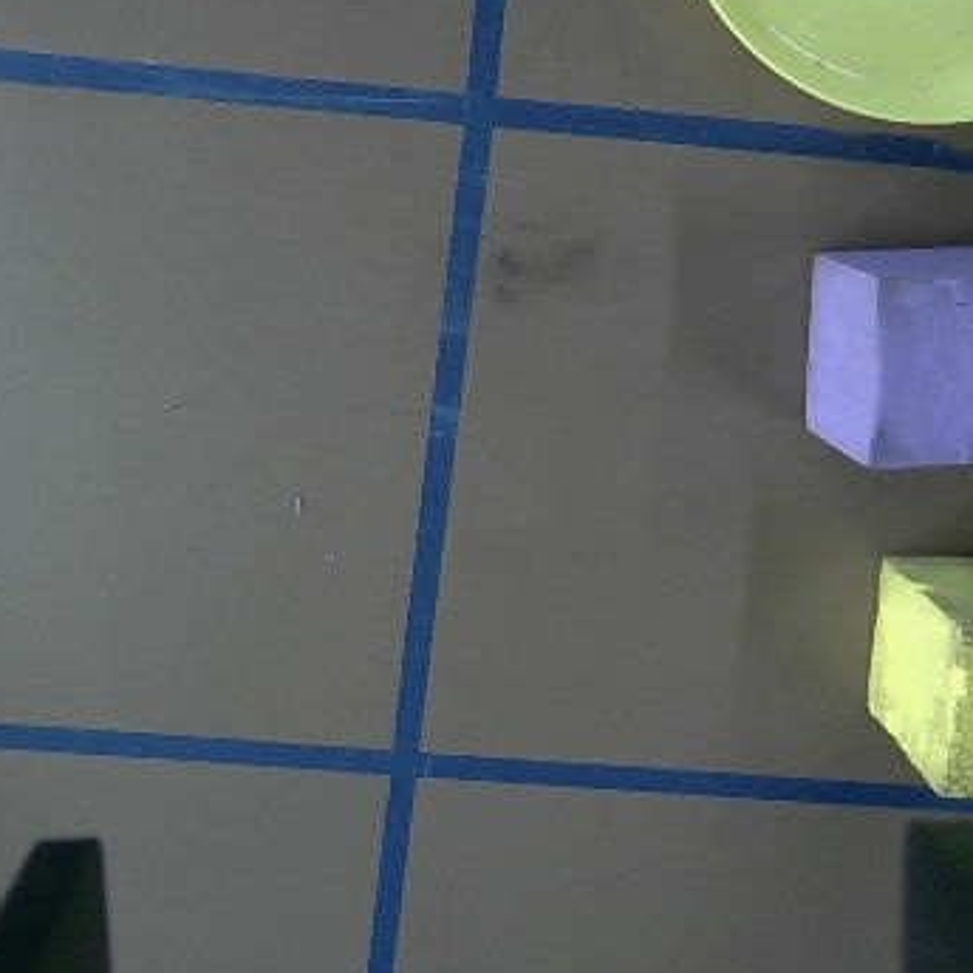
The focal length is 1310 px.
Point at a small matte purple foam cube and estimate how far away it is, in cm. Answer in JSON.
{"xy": [934, 349], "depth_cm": 39.5}
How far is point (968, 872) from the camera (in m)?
0.13
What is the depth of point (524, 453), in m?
0.46
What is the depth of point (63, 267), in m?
0.44
